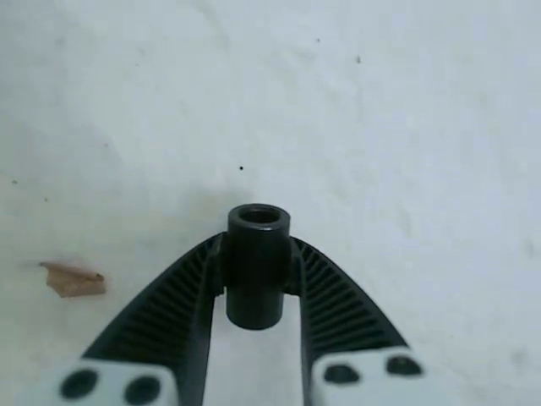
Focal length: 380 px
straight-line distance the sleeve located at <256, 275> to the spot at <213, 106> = 0.058 m
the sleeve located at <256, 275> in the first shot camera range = 0.116 m
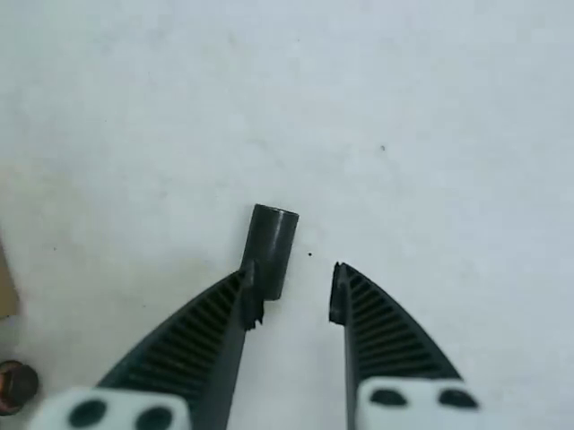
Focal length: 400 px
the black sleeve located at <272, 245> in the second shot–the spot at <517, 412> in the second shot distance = 0.115 m
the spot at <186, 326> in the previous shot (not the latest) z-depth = 0.091 m
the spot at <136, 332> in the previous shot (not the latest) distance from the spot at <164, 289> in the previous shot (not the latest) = 0.015 m
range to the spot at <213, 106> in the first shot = 0.129 m
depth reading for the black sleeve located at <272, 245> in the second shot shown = 0.151 m
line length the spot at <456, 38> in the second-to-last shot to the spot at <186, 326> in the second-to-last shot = 0.125 m
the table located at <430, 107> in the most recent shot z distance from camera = 0.161 m
